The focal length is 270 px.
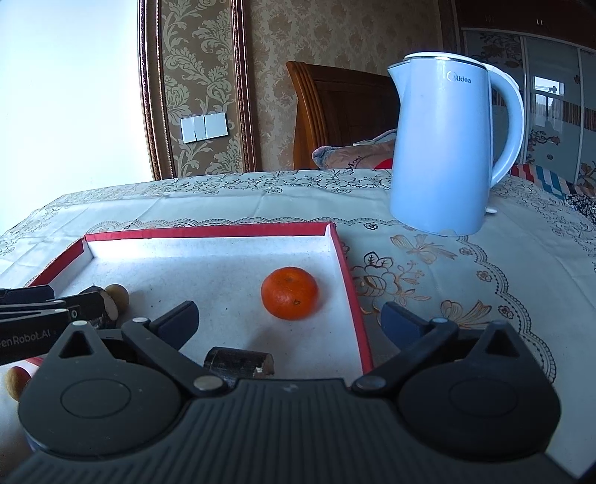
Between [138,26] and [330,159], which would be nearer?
[138,26]

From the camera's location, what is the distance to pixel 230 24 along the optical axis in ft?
2.697

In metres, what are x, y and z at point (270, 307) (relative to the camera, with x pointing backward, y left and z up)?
(-0.204, 0.014, -0.054)

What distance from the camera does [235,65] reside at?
35.72 inches

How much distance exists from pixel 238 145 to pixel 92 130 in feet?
1.877

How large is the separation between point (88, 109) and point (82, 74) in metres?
0.138

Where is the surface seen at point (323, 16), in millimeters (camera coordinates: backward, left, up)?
(-1102, -178, 1135)

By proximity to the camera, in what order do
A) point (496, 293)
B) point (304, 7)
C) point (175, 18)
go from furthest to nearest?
point (304, 7)
point (175, 18)
point (496, 293)

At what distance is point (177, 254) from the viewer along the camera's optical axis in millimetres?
299

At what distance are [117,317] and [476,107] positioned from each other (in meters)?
0.440

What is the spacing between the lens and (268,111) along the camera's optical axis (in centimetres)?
112.1

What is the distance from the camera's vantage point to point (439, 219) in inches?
12.57

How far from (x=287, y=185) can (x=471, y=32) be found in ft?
12.147

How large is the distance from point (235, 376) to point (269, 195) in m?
0.369

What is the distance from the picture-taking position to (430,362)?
0.221 ft

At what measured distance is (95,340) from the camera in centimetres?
6.4

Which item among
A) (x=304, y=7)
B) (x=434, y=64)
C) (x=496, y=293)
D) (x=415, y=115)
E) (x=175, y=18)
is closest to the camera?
(x=496, y=293)

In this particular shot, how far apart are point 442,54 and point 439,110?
0.075 metres

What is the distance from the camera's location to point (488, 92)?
252 mm

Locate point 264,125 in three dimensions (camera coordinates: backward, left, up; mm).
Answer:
(-1133, 106, 474)

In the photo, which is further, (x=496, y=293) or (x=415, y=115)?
(x=415, y=115)

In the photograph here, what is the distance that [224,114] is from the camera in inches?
37.62

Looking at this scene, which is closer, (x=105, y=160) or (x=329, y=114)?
(x=105, y=160)
